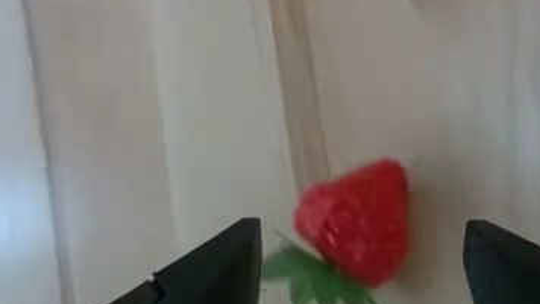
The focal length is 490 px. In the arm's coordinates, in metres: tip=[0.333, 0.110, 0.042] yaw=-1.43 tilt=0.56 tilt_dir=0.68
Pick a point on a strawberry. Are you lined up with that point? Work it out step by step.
Strawberry: at (354, 209)
Going straight down, the gripper lands at: (375, 237)
Gap right in the picture ~ -0.005 m
Gap up in the picture ~ 0.007 m
Picture right, in the arm's axes = (cos(yaw), sin(yaw)) = (cos(-1.43), sin(-1.43)) = (0.140, -0.990)
Picture up, in the arm's axes = (-sin(yaw), cos(yaw)) = (0.990, 0.140)
Move = gap right * picture right + gap up * picture up = -0.005 * (0.140, -0.990) + 0.007 * (0.990, 0.140) = (0.006, 0.006) m
Goal = tip + move = (0.333, 0.110) + (0.006, 0.006) = (0.339, 0.116) m
Distance to move = sqrt(0.006**2 + 0.006**2) = 0.008 m
Lined up (within 0.02 m)? 0.008 < 0.02, so yes
